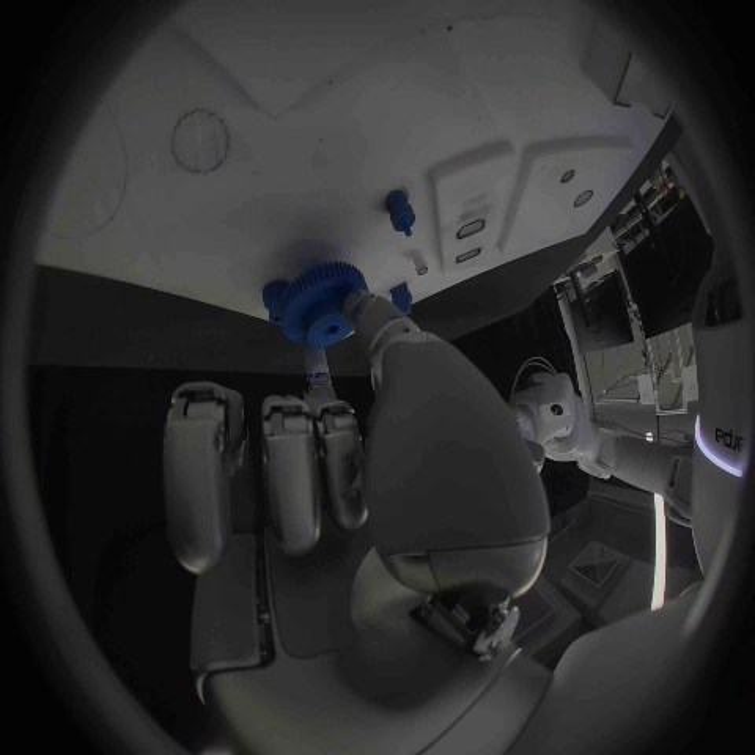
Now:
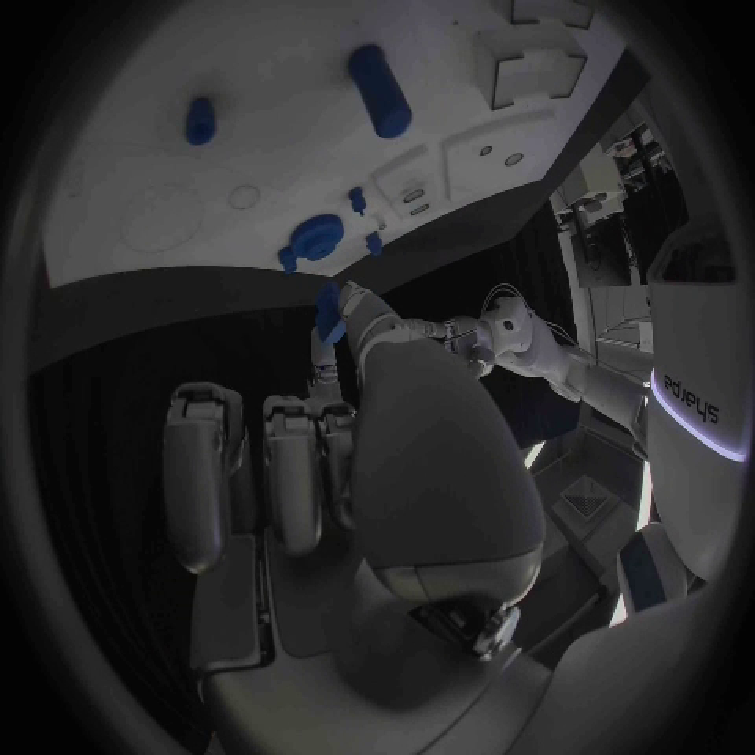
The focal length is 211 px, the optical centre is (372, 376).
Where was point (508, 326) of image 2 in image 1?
[556, 410]
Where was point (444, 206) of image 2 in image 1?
[492, 257]
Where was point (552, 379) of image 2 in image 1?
[583, 460]
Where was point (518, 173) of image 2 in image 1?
[572, 222]
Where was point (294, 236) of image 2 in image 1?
[292, 263]
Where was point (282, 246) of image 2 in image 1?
[270, 276]
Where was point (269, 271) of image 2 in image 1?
[250, 318]
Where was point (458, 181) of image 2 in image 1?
[521, 219]
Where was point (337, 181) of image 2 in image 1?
[375, 168]
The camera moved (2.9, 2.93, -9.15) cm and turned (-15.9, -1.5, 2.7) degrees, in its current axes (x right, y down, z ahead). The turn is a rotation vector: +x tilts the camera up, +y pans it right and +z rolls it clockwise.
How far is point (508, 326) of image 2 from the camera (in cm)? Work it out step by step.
Same point in image 1: (556, 410)
Lens distortion: too large to triangulate
Estimated depth ≈ 32.3 cm
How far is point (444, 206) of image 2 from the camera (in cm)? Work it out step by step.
Same point in image 1: (492, 257)
Lens distortion: too large to triangulate
Estimated depth ≈ 25.4 cm
